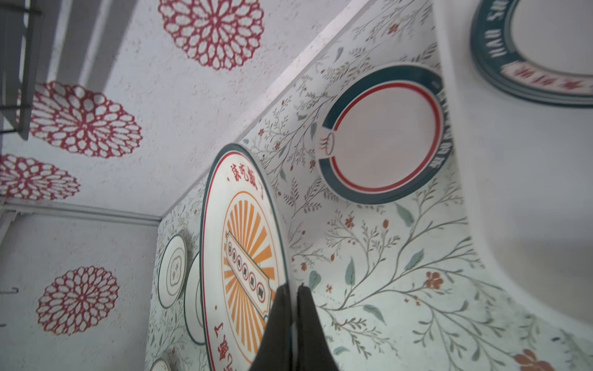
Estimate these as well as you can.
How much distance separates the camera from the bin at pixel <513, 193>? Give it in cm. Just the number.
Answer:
18.5
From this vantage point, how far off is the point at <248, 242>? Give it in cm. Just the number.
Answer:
16.5
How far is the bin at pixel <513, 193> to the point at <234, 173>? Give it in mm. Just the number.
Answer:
248
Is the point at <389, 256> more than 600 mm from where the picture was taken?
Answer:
No.
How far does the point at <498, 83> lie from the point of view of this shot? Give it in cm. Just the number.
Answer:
19.1
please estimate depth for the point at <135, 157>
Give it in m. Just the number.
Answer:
0.574
